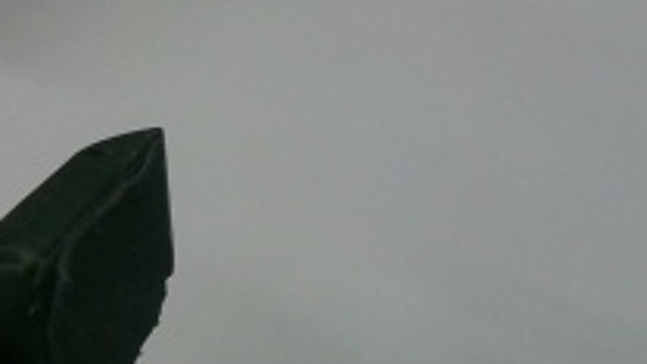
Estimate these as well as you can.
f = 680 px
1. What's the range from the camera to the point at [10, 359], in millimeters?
69 millimeters
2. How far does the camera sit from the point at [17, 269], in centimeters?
6.5 centimeters
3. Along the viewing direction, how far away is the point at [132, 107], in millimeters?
264 millimeters
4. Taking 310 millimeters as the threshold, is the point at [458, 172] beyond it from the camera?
no
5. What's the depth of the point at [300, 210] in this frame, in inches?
8.7 inches
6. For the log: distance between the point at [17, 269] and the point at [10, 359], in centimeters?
1.0 centimeters
